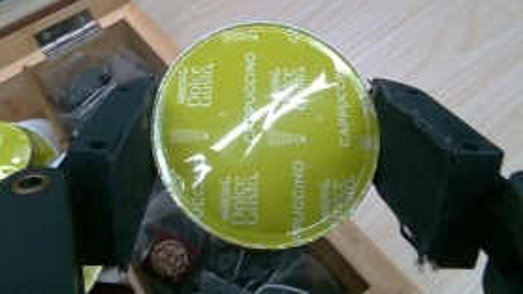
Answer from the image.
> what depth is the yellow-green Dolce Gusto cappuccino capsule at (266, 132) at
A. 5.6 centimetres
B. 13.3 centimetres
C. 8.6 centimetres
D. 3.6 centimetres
C
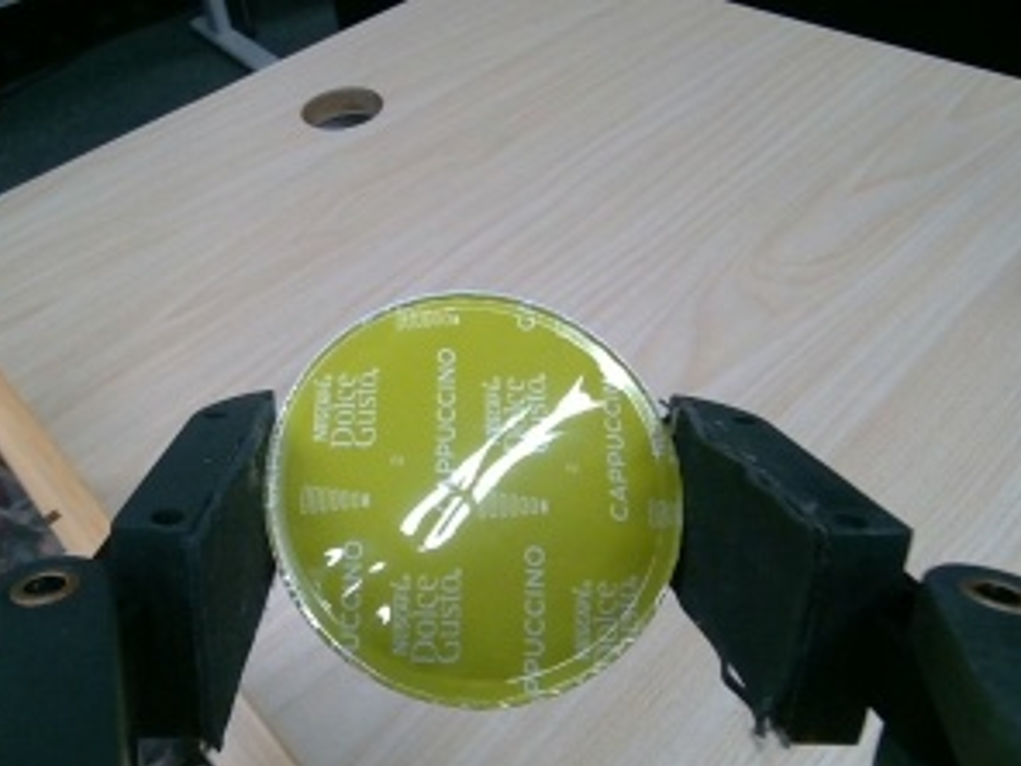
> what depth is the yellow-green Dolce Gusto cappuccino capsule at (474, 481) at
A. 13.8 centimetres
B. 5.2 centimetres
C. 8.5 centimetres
C
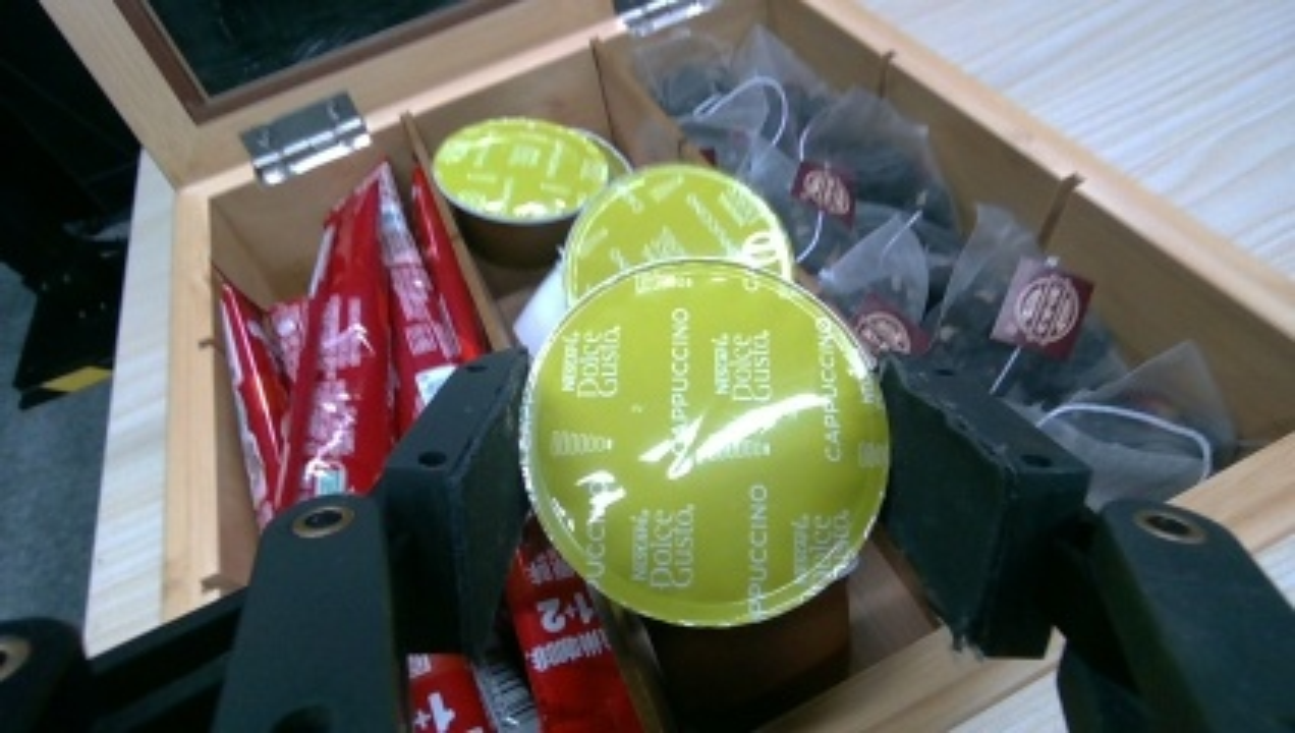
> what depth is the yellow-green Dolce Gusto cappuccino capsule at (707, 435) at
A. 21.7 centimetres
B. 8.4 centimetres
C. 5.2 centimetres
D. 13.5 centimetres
B
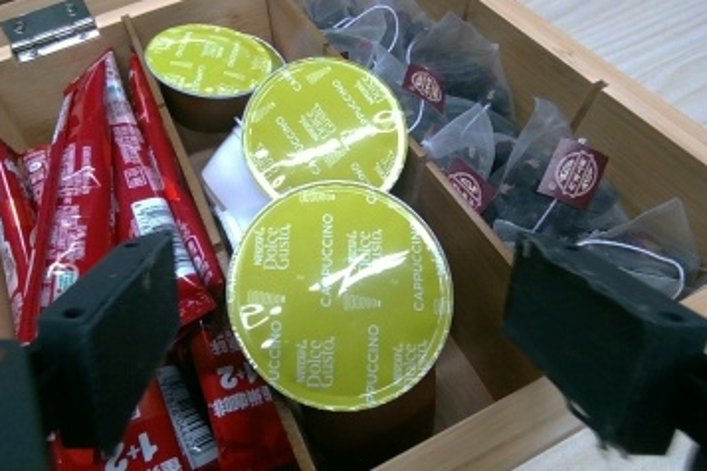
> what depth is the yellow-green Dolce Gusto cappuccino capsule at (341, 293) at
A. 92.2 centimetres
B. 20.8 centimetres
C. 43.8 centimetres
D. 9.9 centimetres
D
